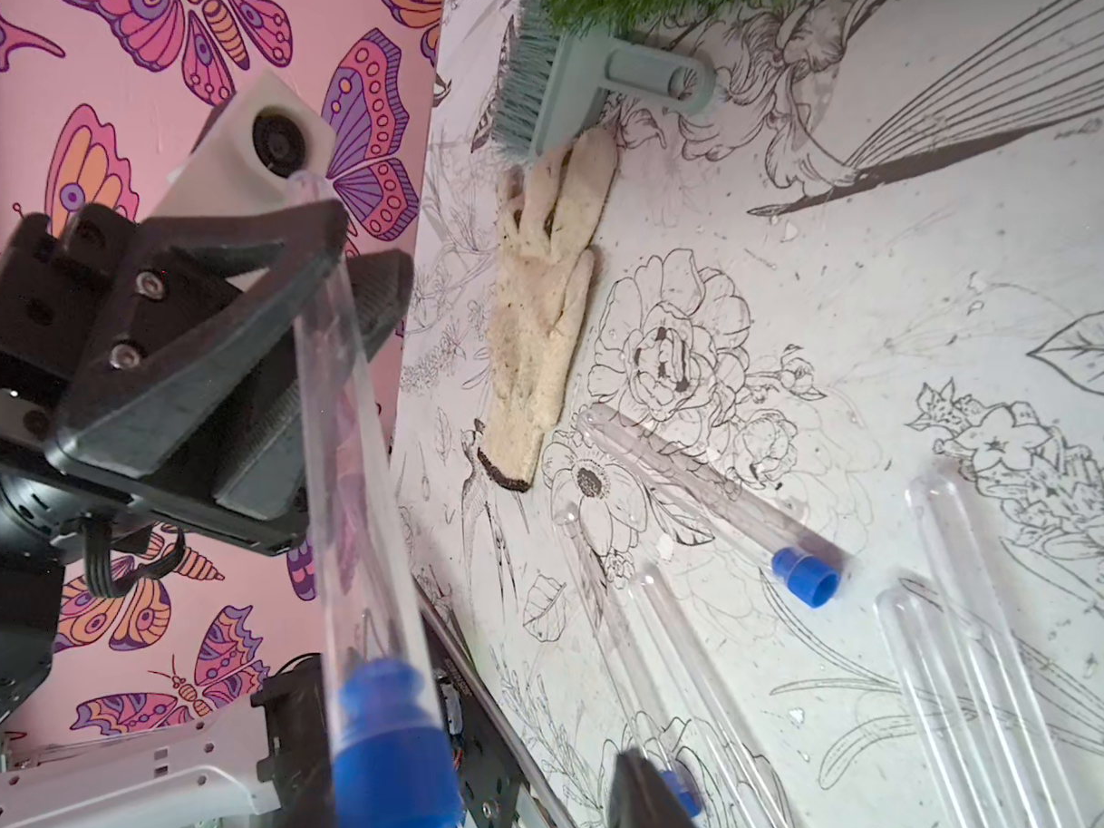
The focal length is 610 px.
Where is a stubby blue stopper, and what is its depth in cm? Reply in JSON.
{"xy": [395, 783], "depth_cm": 7.5}
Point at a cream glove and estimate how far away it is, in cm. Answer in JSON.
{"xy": [539, 258], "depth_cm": 38.6}
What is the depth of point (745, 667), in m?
0.263
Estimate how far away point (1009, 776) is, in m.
0.181
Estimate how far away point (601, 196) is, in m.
0.343
